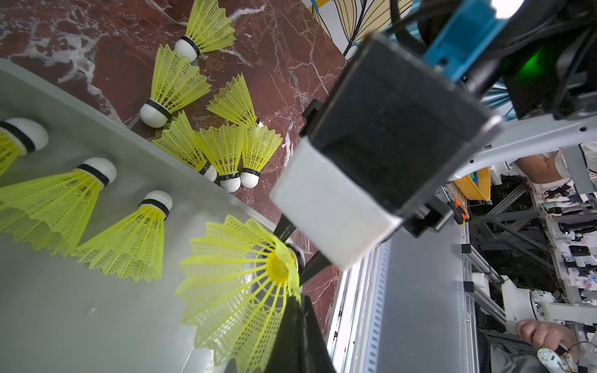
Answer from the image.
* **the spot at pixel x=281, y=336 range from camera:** 69 millimetres
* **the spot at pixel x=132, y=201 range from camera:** 219 millimetres
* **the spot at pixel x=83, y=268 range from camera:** 187 millimetres
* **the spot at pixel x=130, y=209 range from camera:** 216 millimetres
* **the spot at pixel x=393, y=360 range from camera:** 399 millimetres
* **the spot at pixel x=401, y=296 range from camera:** 460 millimetres
